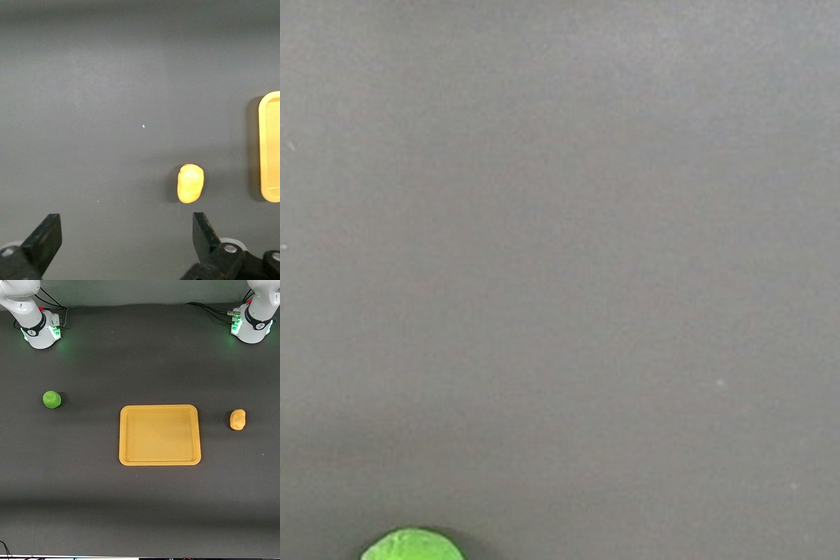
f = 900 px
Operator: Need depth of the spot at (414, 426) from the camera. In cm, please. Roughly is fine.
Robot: 58 centimetres.
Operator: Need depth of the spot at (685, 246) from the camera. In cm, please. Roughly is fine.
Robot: 57 centimetres.
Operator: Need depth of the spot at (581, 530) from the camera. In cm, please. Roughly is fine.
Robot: 60 centimetres.
